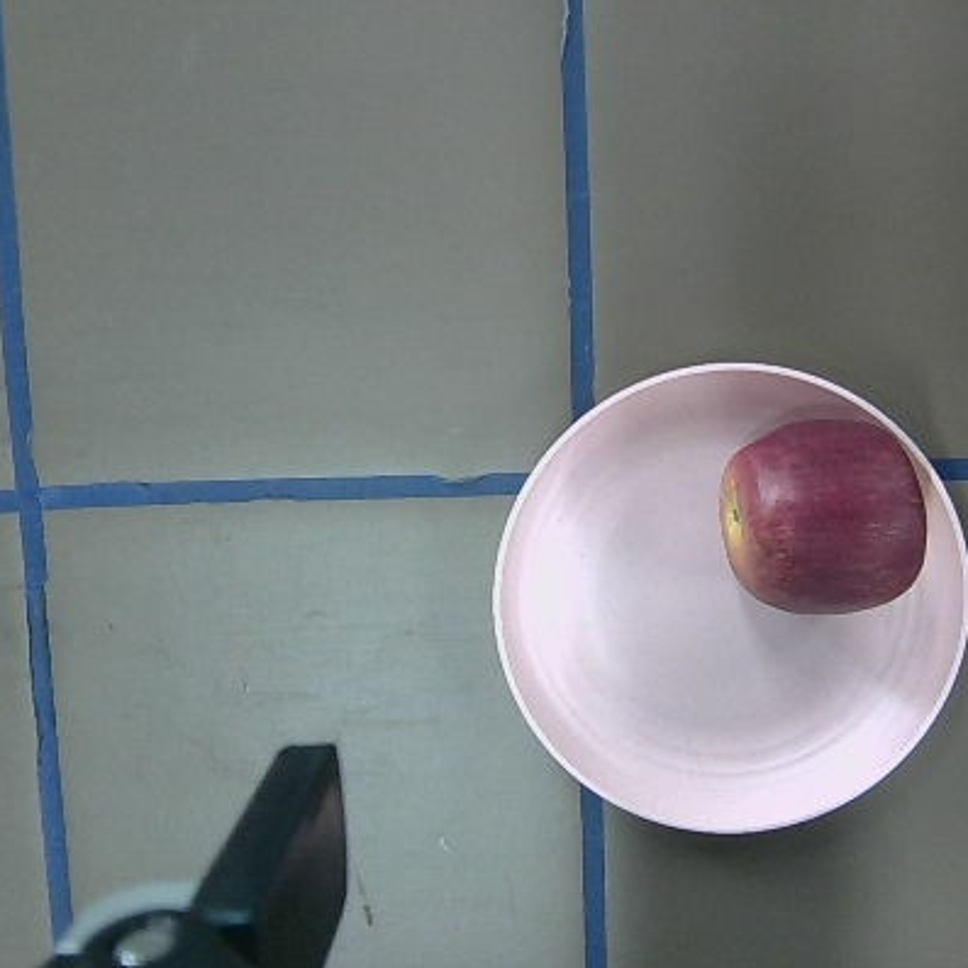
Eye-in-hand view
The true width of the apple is 7.6 cm.
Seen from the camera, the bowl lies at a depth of 49.8 cm.
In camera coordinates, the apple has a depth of 41.5 cm.
